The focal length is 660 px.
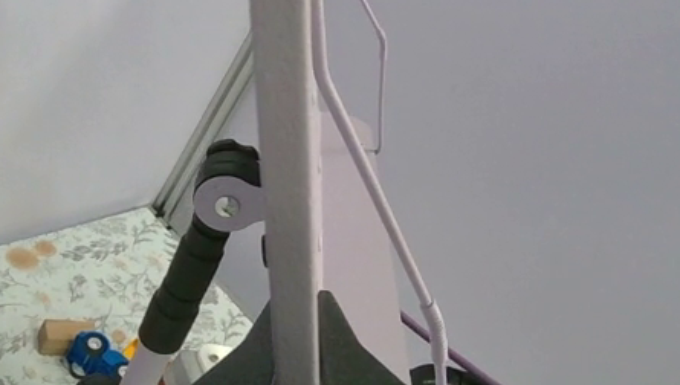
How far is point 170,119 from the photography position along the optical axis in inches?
37.77

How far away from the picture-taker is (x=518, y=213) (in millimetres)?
850

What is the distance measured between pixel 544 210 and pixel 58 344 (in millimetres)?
612

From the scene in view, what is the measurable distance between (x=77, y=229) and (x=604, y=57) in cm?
73.5

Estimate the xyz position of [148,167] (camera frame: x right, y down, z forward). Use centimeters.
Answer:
(-29.6, -3.9, 100.8)

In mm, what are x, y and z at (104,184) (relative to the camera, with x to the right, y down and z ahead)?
(-343, -12, 943)

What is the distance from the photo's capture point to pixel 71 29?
693 mm

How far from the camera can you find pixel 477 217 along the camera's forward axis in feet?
2.874

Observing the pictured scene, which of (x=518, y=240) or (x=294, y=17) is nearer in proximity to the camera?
(x=294, y=17)

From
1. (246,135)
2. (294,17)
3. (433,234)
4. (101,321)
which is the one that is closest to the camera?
(294,17)

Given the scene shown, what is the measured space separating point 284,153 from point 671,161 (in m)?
0.779

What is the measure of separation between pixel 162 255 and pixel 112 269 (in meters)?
0.098

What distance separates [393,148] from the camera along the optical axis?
915mm

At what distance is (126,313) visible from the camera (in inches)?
34.15

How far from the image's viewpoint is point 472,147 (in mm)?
862

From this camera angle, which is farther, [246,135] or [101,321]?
[246,135]

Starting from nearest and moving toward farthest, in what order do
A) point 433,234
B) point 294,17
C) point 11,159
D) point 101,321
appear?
point 294,17 → point 11,159 → point 101,321 → point 433,234

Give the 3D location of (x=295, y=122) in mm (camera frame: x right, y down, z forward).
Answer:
(-5, -8, 74)

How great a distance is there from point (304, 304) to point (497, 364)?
873mm

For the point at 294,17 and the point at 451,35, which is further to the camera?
the point at 451,35

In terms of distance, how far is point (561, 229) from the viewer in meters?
0.827

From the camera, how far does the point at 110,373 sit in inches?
28.50

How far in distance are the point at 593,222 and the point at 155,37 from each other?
0.582m
